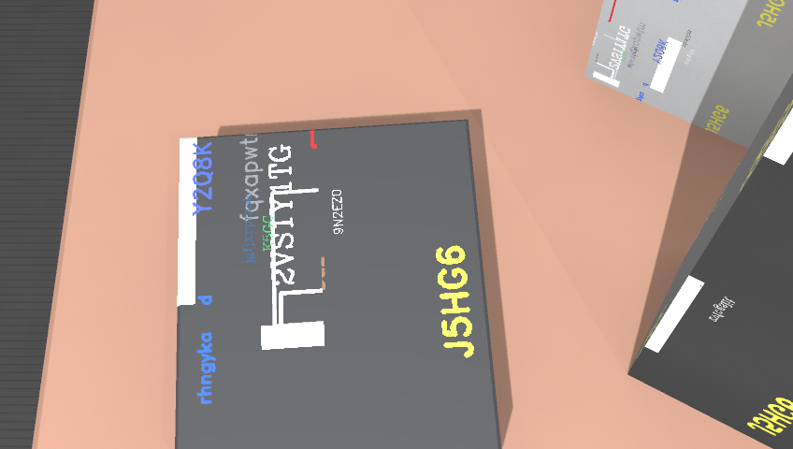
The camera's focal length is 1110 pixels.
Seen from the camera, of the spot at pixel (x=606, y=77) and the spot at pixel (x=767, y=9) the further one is the spot at pixel (x=606, y=77).
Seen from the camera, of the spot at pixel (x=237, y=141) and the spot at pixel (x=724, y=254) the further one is the spot at pixel (x=237, y=141).
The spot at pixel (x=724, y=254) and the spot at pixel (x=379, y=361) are 0.086 meters apart.
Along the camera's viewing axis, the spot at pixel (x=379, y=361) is 0.252 meters out.
